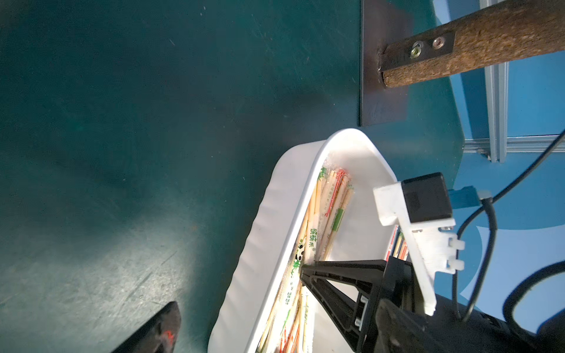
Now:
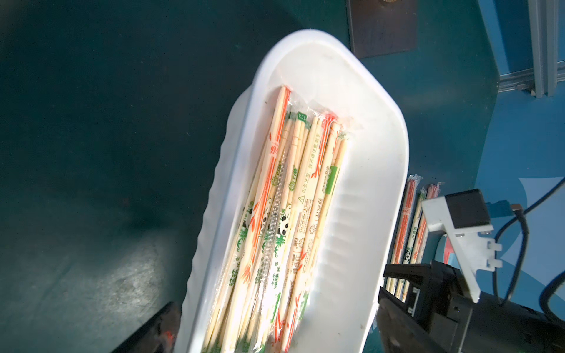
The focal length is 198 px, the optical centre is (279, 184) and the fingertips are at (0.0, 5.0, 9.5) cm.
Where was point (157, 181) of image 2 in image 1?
[219, 212]
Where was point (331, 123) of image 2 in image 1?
[343, 176]
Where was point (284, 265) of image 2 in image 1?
[296, 285]
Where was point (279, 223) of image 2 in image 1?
[297, 250]
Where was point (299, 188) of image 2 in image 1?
[315, 224]
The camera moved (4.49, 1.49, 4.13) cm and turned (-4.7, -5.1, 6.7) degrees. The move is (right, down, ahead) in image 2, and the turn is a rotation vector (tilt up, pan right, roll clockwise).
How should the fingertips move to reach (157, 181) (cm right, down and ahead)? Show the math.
In image 1: (219, 212)
Lens distortion: small
Corrected for the turn = (219, 212) rotated by (4.7, 5.1, -6.7) degrees = (241, 201)
Shift in x = 241 - 157 = 84 px
Pixels from centre = 241 - 279 = -38 px
Depth = (focal length * move right - pixels from centre * move ahead) / shift = (198 * 4.49 - (-38) * 4.13) / 84 = (889.02 - (-156.94)) / 84 = 1045.96 / 84 = 12.5 cm
Right of the camera = (x - centre x) * depth / focal length = (157 - 279) * 12.5 / 198 = -7.7 cm
Down from the camera = (y - centre y) * depth / focal length = (181 - 184) * 12.5 / 198 = -0.2 cm
Offset = (right, down, depth) - fingertips = (-7.7, -0.2, 12.5) - (0.0, 5.0, 9.5) = (-7.7, -5.2, 3.0) cm
Between the fingers? no
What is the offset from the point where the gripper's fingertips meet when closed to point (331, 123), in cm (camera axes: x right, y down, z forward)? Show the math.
In image 1: (343, 176)
Lens distortion: small
Corrected for the turn = (343, 176) rotated by (4.7, 5.1, -6.7) degrees = (361, 150)
Shift in x = 361 - 331 = 30 px
Pixels from centre = 361 - 279 = 82 px
Depth = (focal length * move right - pixels from centre * move ahead) / shift = (198 * 4.49 - 82 * 4.13) / 30 = (889.02 - 338.66) / 30 = 550.36 / 30 = 18.3 cm
Right of the camera ≈ 4.8 cm
Down from the camera ≈ -5.3 cm
Offset = (right, down, depth) - fingertips = (4.8, -5.3, 18.3) - (0.0, 5.0, 9.5) = (4.8, -10.3, 8.8) cm
Between the fingers? no
